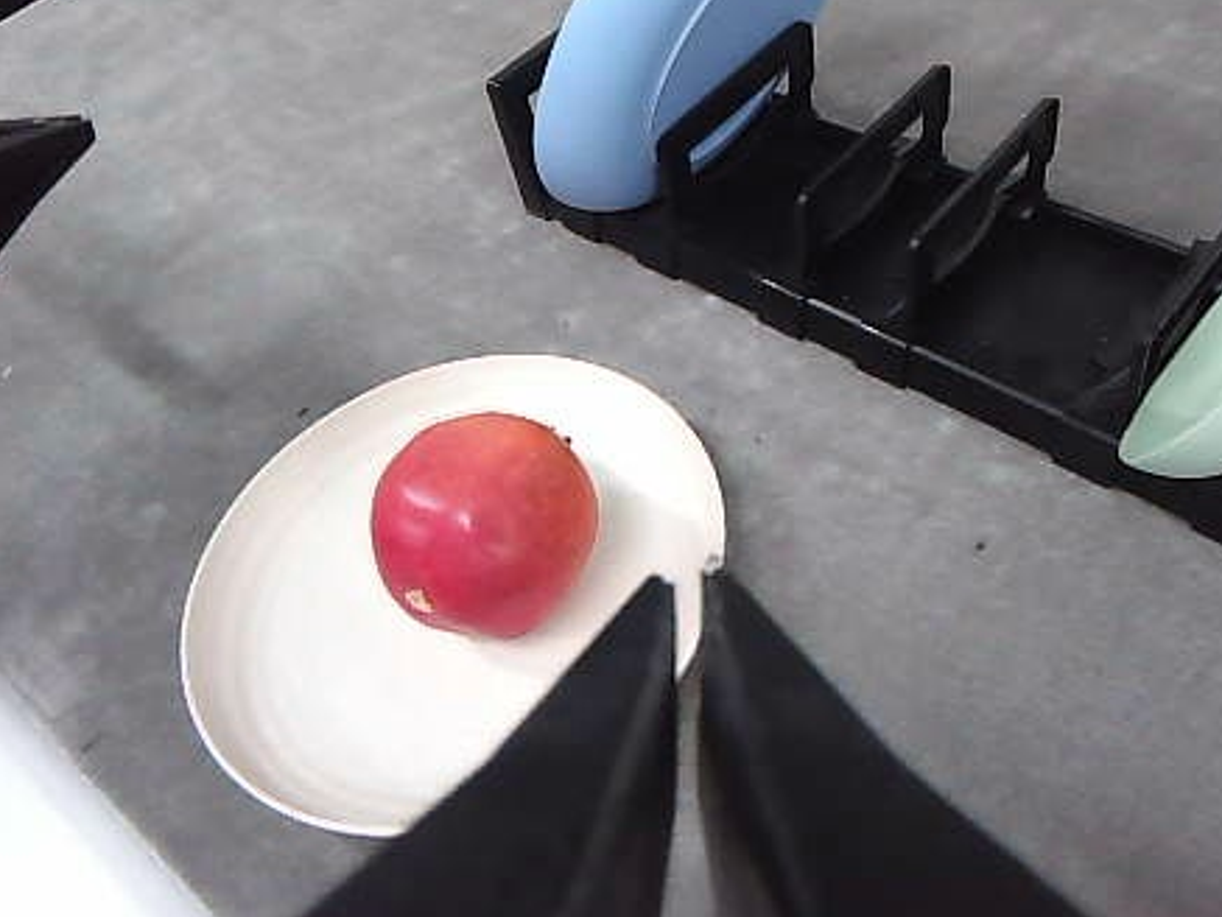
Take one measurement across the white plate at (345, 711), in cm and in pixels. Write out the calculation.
Actual size: about 20.5 cm
Opposite edges: (195, 719), (695, 433)
Size in the image = sqrt((695 - 195)^2 + (719 - 433)^2) = 576 px
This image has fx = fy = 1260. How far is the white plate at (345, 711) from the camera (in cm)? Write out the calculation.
Distance from the camera = focal length * actual size / size in the image = 1260 * 20.5 / 576 = 44.8 cm
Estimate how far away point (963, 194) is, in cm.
49.3
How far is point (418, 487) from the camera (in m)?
0.430
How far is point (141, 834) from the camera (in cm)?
43.5
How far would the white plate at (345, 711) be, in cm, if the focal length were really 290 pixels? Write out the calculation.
Distance from the camera = focal length * actual size / size in the image = 290 * 20.5 / 576 = 10.3 cm
